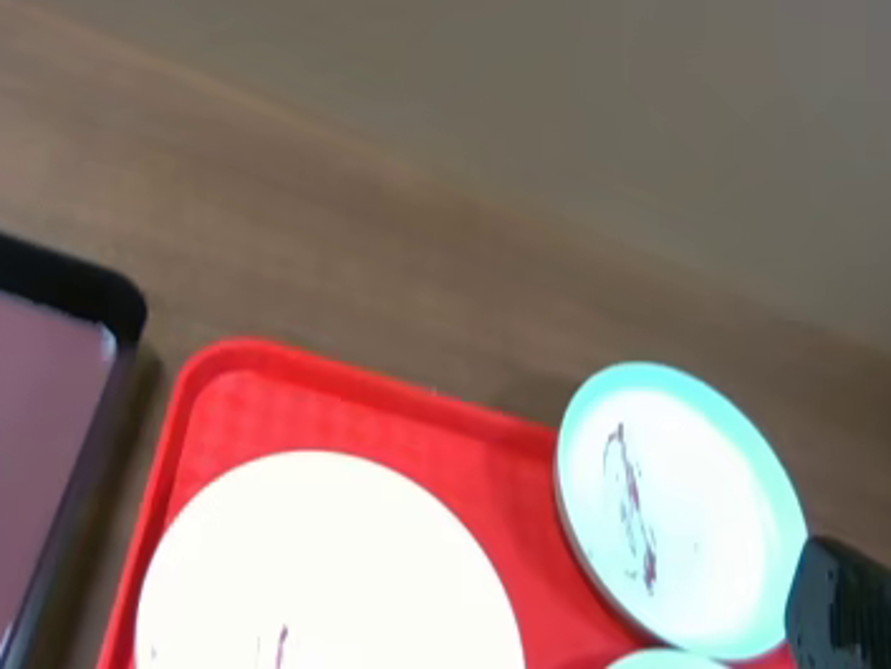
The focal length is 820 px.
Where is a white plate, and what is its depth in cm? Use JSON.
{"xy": [326, 632], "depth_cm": 38.4}
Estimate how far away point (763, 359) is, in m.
0.692
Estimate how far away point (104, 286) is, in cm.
42.0
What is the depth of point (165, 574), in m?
0.363
